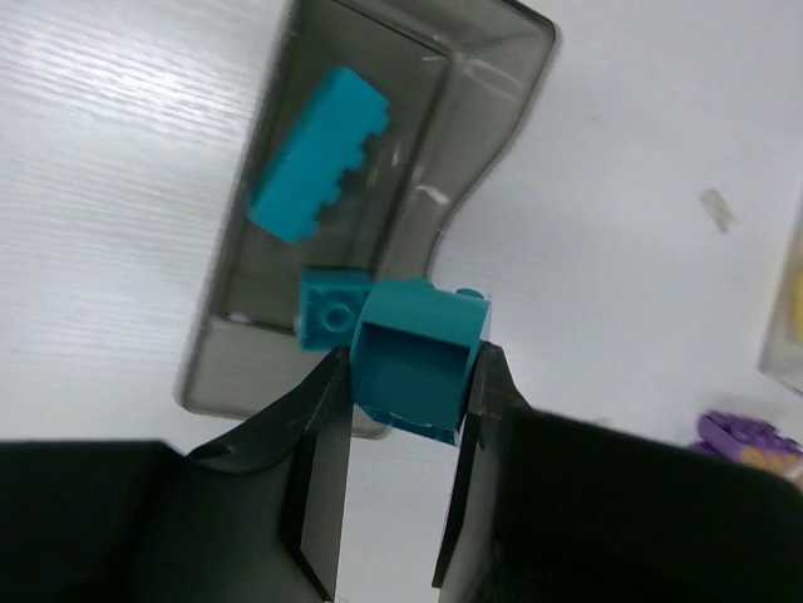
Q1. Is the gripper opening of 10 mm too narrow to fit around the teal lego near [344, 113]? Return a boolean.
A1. True

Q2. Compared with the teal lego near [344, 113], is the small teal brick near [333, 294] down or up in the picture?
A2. down

